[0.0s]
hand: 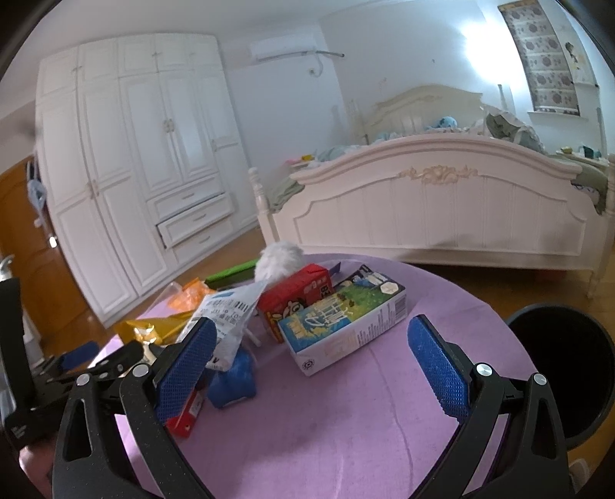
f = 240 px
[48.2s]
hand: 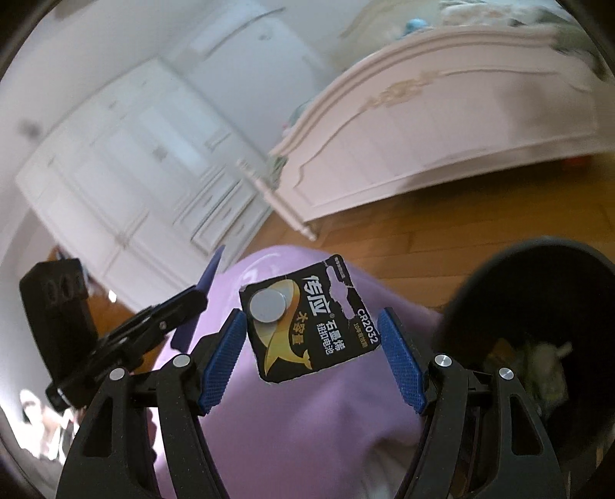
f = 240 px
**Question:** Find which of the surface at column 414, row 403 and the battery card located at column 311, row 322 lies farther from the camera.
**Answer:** The battery card located at column 311, row 322 is further.

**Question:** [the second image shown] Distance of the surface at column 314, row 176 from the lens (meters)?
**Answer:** Roughly 1.14m from the viewpoint.

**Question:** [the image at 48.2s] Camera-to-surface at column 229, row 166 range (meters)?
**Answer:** Approximately 2.39m.

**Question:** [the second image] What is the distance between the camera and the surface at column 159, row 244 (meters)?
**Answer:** Its depth is about 1.86m.

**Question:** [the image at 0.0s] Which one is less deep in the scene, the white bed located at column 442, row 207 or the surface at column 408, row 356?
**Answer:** The surface at column 408, row 356 is closest.

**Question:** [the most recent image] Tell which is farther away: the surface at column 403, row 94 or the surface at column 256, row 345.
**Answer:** The surface at column 403, row 94 lies farther out.

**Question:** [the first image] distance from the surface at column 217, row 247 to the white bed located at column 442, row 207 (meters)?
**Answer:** Around 2.11m.

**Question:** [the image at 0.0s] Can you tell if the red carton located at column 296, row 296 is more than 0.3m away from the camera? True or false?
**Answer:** False.

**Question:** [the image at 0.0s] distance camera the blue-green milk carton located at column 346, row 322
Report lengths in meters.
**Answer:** Estimated at 0.19m.

